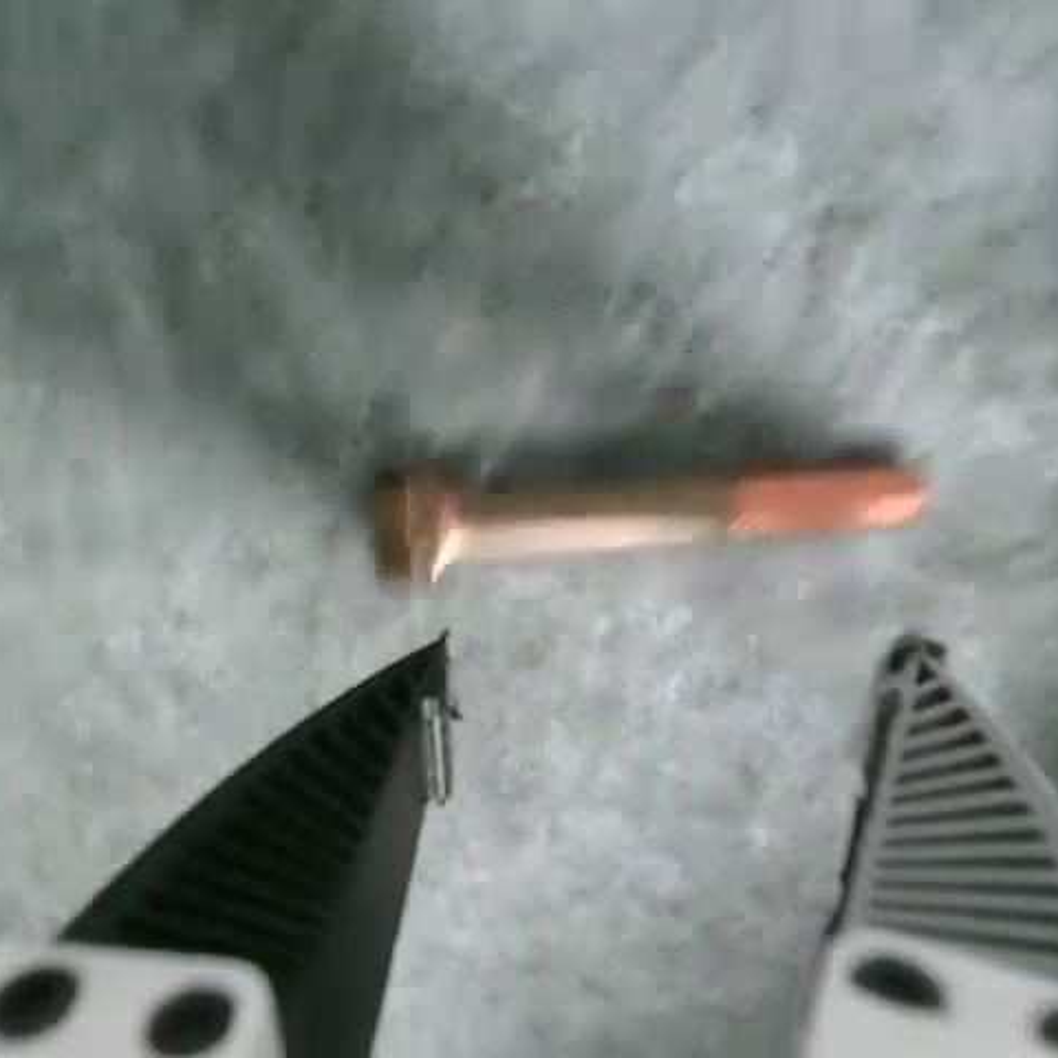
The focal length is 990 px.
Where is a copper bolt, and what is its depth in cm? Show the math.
Position in the image: (433, 523)
Opposite edges: (373, 527), (906, 522)
Size in pixels = sqrt((906 - 373)**2 + (527 - 522)**2) = 533 px
Physical size ~ 7.4 cm
Distance from the camera = focal length * physical size / size in pixels = 990 * 7.4 / 533 = 13.7 cm
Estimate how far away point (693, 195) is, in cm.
12.5
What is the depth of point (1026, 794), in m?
0.095
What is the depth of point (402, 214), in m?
0.125
